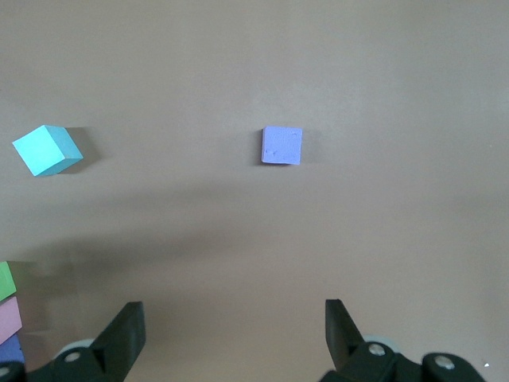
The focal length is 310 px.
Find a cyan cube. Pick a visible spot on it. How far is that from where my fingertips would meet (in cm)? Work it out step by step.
Where the fingertips would meet: at (236, 304), depth ≈ 16.4 cm
Cyan cube: at (48, 150), depth ≈ 48.5 cm
Forward = object depth - fingertip depth = 48.5 - 16.4 = 32.1 cm
Right of the fingertips ≈ -31.9 cm
Down from the fingertips ≈ -12.6 cm
Straight-line distance = sqrt(forward^2 + right^2 + down^2) = sqrt(32.1^2 + (-31.9)^2 + (-12.6)^2) = 47.0 cm
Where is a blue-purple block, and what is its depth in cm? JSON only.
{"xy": [13, 350], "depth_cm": 57.9}
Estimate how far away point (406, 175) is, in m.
0.581
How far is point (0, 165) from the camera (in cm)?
54.2
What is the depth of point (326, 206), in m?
0.581
